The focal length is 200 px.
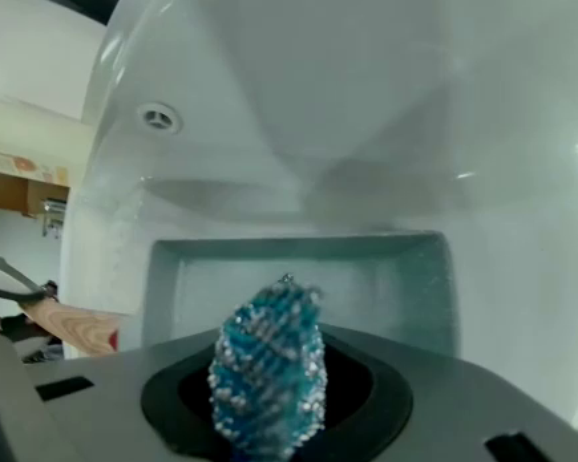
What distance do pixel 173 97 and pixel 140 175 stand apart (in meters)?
0.114

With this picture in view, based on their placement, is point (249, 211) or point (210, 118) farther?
point (249, 211)

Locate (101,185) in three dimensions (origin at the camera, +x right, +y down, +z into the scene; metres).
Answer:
(-0.218, -0.052, 0.177)

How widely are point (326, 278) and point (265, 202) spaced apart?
0.078 meters

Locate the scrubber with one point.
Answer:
(269, 368)

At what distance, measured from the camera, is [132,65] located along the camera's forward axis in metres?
0.058

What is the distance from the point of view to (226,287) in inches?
5.69

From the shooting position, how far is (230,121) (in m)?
0.095

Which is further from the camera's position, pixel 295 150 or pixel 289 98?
pixel 295 150

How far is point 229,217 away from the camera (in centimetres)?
17.7

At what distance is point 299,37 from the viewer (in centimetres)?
5.1

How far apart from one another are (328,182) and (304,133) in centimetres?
4.6

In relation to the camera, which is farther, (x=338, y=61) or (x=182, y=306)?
(x=182, y=306)

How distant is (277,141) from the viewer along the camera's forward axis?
0.355 ft

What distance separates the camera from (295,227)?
15.6 centimetres

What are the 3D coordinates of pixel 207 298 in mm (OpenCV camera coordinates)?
(-62, 52, 144)

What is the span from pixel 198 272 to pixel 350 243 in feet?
0.385

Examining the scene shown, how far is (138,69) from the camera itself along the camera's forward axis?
0.060 meters
